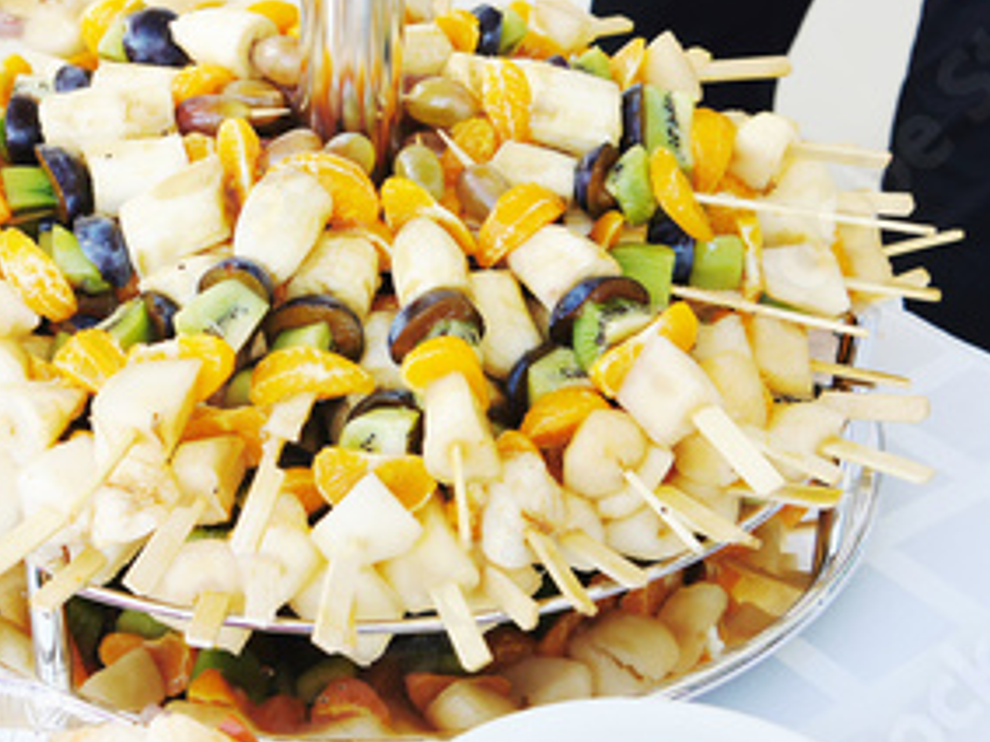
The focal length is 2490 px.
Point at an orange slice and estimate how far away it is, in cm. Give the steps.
Pixel: (306, 376)
Edge pixels: (253, 379), (369, 376)
Size in pixels = sqrt((369 - 253)^2 + (379 - 376)^2) = 116 px
Actual size ≈ 4.4 cm
Depth = focal length * actual size / size in pixels = 2490 * 4.4 / 116 = 94.4 cm
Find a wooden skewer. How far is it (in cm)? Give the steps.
Pixel: (809, 211)
Edge pixels: (694, 194), (935, 229)
Size in pixels = sqrt((935 - 694)^2 + (229 - 194)^2) = 244 px
Actual size ≈ 9.7 cm
Depth = focal length * actual size / size in pixels = 2490 * 9.7 / 244 = 99.0 cm
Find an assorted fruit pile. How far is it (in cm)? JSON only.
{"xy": [348, 344], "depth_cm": 97.2}
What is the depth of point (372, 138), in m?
1.04
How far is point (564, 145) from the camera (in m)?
1.05
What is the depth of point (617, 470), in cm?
92.2
